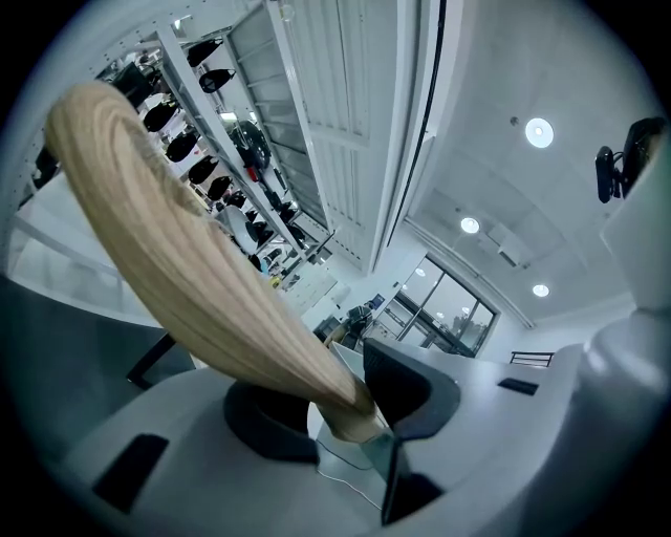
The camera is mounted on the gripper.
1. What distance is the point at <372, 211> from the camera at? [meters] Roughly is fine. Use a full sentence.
Along the camera's viewing axis, the point at <372, 211> is 2.2 m out.
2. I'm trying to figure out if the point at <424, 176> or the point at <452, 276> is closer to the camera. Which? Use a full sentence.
Depth-wise, of the point at <424, 176> and the point at <452, 276>, the nearer is the point at <424, 176>.
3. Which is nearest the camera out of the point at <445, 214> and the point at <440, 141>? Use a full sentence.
The nearer to the camera, of the point at <445, 214> and the point at <440, 141>, is the point at <440, 141>.
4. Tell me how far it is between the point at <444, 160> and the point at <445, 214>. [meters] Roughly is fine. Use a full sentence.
Measured point to point, the point at <444, 160> and the point at <445, 214> are 1.8 m apart.
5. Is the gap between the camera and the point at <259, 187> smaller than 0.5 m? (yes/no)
No
